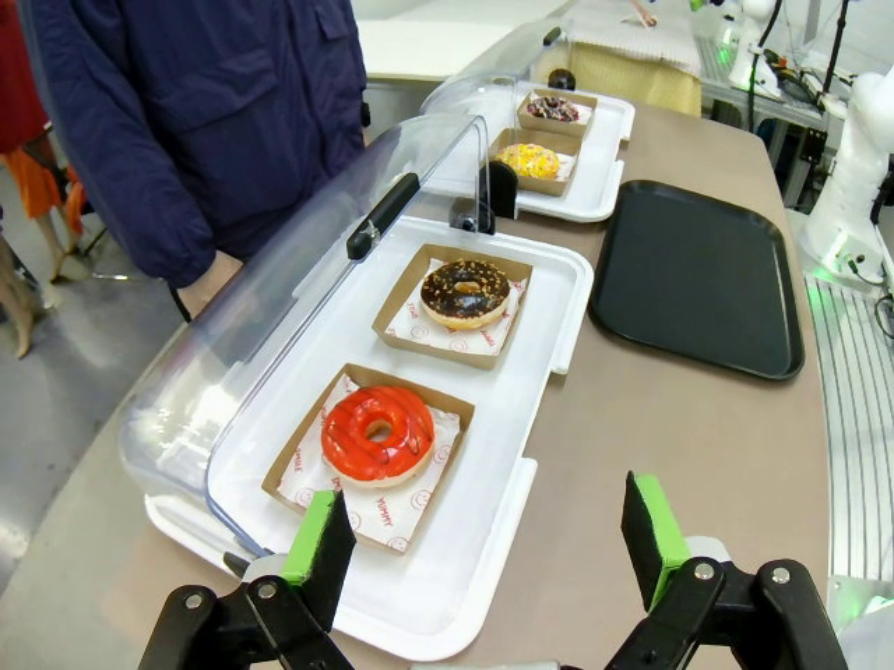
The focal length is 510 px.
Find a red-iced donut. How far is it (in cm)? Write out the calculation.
Location: (368, 461)
Endpoints: (321, 436), (433, 436)
Size in pixels = 433 − 321 = 112 px
True size ≈ 9.4 cm
Depth = focal length × true size / size in pixels = 510 × 9.4 / 112 = 42.8 cm
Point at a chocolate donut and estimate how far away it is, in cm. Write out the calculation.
Location: (467, 292)
Endpoints: (421, 294), (509, 294)
Size in pixels = 509 − 421 = 88 px
True size ≈ 9.4 cm
Depth = focal length × true size / size in pixels = 510 × 9.4 / 88 = 54.5 cm
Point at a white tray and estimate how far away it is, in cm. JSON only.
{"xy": [416, 603], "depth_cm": 34.9}
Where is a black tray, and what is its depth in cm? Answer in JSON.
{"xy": [693, 278], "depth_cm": 58.4}
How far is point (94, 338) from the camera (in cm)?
171.8
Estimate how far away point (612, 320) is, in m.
0.538
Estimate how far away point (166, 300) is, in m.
1.831
